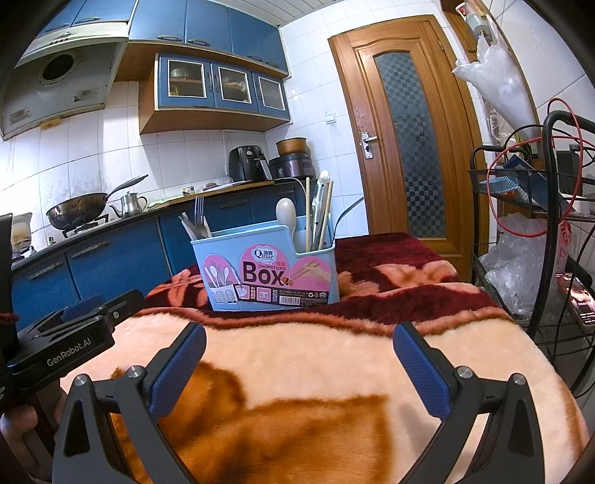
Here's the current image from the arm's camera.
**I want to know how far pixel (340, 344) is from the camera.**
0.20m.

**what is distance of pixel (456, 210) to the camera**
1.14m.

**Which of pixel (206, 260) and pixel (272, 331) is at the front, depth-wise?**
Pixel (272, 331).

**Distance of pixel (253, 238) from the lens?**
0.26m.

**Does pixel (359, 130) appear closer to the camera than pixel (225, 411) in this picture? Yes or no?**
No.

